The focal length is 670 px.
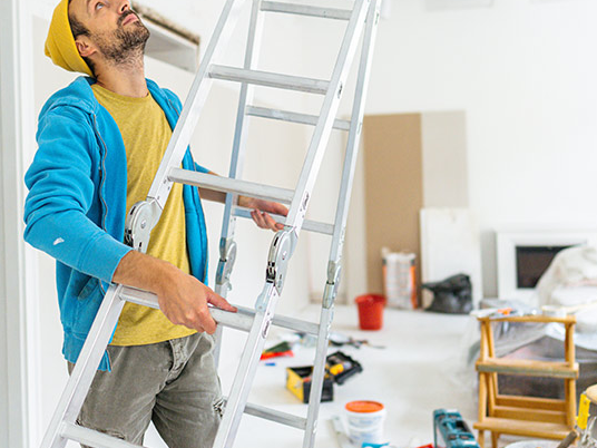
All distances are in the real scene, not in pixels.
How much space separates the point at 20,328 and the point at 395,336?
3592mm

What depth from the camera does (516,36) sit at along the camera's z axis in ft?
22.7

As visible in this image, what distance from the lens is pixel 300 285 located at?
6.79m

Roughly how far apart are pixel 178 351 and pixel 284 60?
5.30 metres

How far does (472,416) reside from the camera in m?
3.58

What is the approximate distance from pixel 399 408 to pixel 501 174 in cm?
386

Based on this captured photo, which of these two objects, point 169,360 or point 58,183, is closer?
point 58,183

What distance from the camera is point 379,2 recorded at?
173cm

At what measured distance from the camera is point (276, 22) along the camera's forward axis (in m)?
6.33

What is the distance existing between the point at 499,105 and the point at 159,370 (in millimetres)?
6137

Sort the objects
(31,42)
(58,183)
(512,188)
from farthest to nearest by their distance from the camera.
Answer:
(512,188), (31,42), (58,183)

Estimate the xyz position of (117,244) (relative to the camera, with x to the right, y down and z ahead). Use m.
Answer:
(-0.32, 0.04, 1.23)

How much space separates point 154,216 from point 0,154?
1616 millimetres

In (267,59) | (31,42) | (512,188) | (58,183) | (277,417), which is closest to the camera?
(58,183)

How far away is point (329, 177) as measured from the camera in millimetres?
7304

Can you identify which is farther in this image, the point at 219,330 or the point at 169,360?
the point at 219,330

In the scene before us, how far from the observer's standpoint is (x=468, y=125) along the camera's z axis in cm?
703

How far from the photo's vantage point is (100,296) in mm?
1450

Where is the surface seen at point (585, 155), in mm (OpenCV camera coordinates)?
(2945, -703, 6772)

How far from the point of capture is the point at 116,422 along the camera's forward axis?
1.51 metres

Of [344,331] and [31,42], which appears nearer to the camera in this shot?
[31,42]

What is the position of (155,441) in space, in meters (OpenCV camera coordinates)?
(-0.73, 1.12, 3.48)

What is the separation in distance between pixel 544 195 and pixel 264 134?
3.03 m
